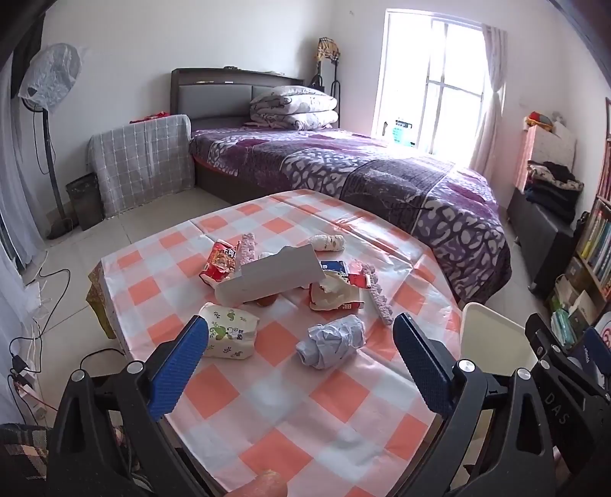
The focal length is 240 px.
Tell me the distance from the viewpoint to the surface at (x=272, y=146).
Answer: 39.6 in.
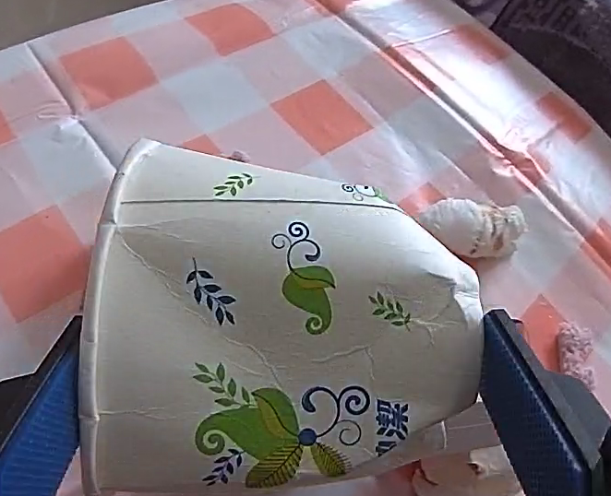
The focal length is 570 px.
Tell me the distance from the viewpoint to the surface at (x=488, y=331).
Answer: 4.5 in.
